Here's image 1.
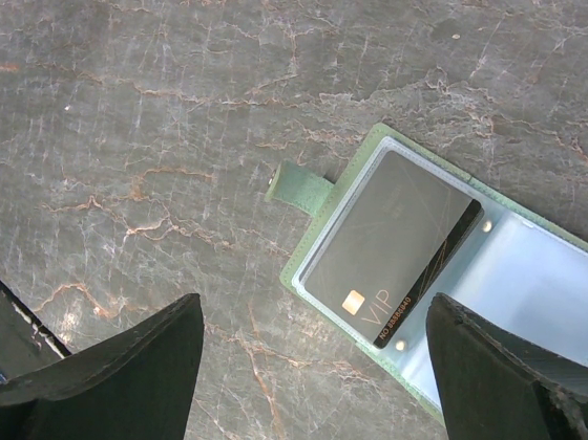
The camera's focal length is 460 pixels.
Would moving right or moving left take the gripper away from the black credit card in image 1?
Left

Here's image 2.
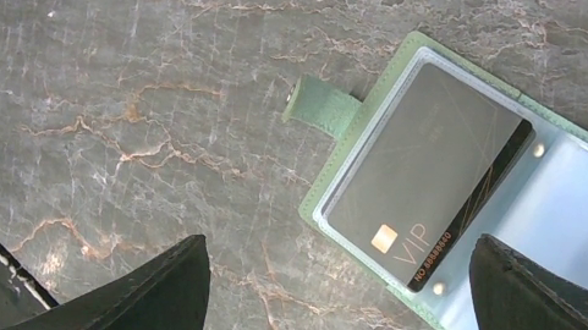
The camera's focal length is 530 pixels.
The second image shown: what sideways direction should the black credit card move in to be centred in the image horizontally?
Left

